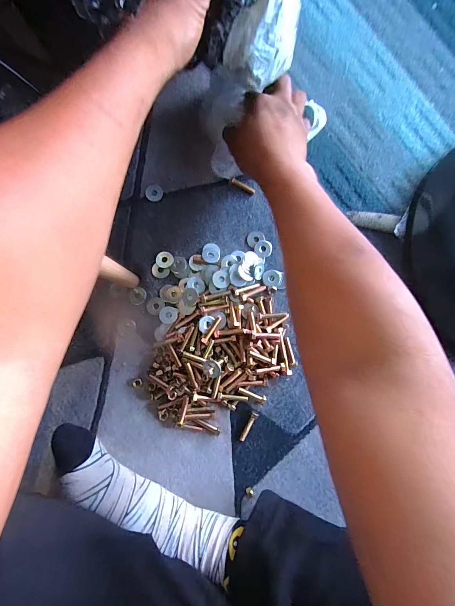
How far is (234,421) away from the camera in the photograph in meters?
0.415

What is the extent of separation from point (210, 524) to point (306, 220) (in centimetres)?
34.8

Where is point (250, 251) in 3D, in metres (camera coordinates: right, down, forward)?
(0.032, -0.072, 0.429)

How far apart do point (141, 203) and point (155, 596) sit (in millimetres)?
443

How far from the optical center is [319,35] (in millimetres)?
462

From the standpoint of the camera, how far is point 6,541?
232 millimetres

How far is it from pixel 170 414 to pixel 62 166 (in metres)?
0.329

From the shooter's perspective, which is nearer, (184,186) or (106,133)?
(106,133)

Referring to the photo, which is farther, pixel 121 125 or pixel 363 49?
pixel 363 49

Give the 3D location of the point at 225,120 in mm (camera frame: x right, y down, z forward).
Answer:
(-3, -240, 403)

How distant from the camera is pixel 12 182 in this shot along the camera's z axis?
0.143m

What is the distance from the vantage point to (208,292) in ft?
1.360

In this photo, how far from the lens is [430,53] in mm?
462

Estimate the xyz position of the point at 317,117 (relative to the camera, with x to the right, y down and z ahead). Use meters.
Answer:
(0.129, -0.266, 0.440)

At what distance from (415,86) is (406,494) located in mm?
548

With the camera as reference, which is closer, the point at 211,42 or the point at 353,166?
the point at 211,42

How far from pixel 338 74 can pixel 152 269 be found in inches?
15.70

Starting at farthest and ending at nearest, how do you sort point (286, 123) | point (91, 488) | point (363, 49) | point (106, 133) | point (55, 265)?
point (363, 49)
point (286, 123)
point (91, 488)
point (106, 133)
point (55, 265)

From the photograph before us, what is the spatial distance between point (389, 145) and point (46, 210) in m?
0.476

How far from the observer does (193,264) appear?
0.428m

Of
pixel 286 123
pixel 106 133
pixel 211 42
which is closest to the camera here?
pixel 106 133

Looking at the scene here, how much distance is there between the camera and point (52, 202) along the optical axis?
155 millimetres

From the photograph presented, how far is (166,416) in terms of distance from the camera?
0.406 metres
